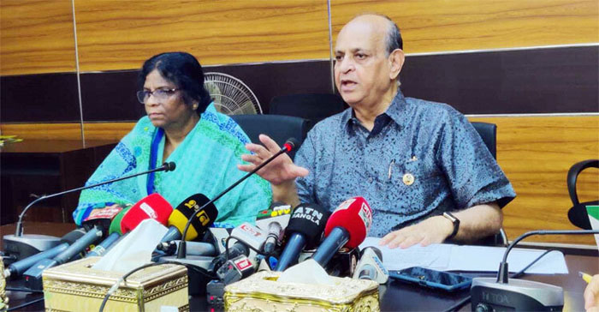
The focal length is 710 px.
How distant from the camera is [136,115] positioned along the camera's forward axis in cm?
456

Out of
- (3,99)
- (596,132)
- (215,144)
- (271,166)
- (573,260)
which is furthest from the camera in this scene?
(3,99)

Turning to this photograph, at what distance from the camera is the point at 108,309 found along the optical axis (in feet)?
3.04

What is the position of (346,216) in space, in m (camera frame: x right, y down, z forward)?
(0.08, 0.11, 1.27)

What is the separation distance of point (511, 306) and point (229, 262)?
475 mm

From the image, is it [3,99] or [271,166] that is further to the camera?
[3,99]

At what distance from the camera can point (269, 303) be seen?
0.84 meters

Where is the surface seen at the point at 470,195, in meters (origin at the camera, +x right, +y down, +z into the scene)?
(0.48, 0.11, 2.00)

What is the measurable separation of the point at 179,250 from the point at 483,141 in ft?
3.78

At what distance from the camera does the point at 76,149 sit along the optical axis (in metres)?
4.10

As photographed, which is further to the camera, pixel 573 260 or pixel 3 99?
pixel 3 99

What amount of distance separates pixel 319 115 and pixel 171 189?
144 centimetres

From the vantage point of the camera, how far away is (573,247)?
354 cm

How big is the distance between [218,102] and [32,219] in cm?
128

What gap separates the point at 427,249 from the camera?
5.27ft

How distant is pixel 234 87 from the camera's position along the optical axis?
4.20m

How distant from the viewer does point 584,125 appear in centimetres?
340

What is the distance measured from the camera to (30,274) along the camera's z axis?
1.40m

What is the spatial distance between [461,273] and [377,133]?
80cm

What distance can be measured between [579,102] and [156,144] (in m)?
2.10

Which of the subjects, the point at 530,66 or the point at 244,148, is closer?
the point at 244,148

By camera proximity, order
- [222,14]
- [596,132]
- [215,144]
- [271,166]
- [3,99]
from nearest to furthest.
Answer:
[271,166], [215,144], [596,132], [222,14], [3,99]

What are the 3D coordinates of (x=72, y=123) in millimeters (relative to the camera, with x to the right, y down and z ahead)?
(-1527, -221, 4781)
